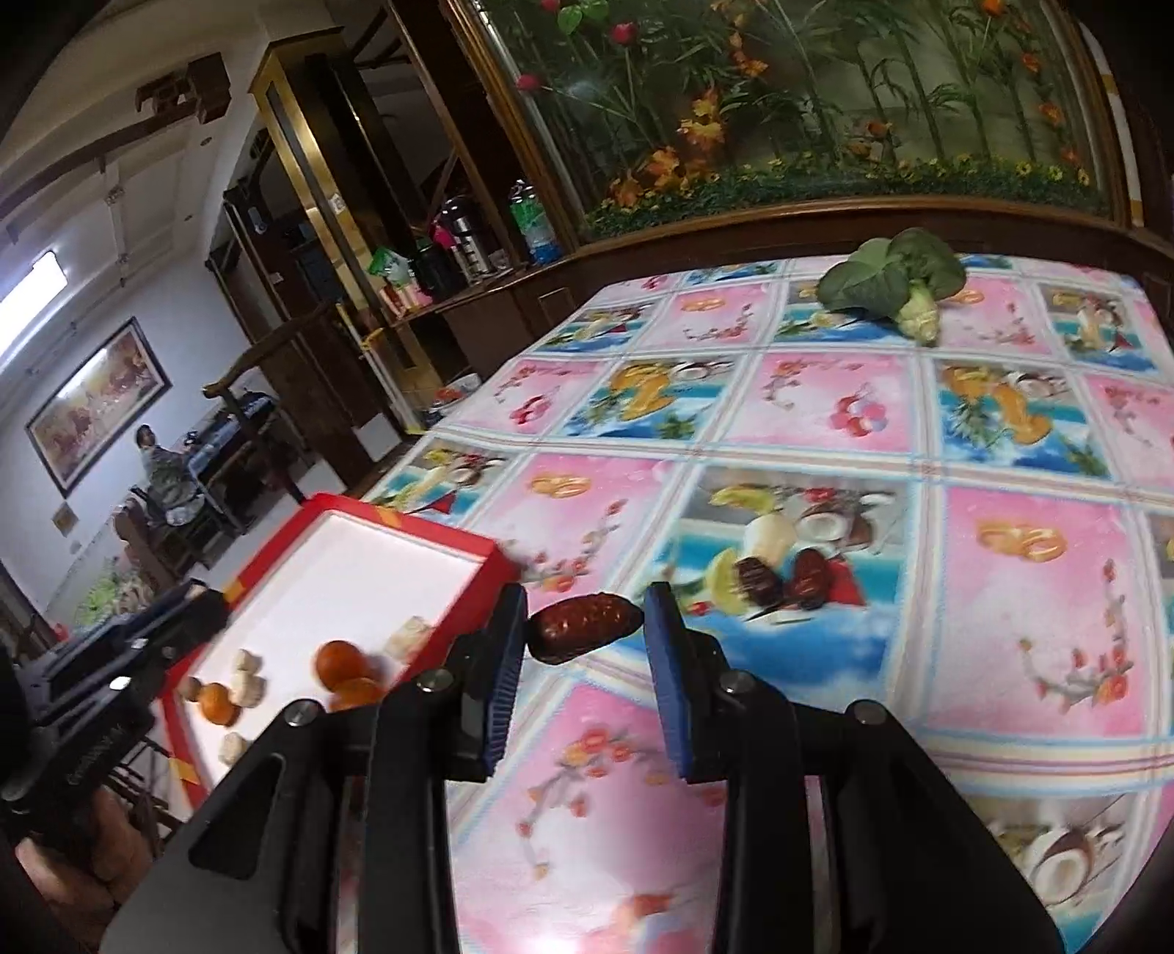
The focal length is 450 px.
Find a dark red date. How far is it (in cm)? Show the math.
Pixel: (584, 621)
Endpoints: (571, 597), (593, 651)
Apparent span = sqrt((593 - 571)^2 + (651 - 597)^2) = 58 px
Real span: about 1.5 cm
Distance = focal length * real span / apparent span = 450 * 1.5 / 58 = 11.6 cm
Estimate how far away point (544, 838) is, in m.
0.133
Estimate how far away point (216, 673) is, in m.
0.260
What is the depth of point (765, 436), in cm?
26.8
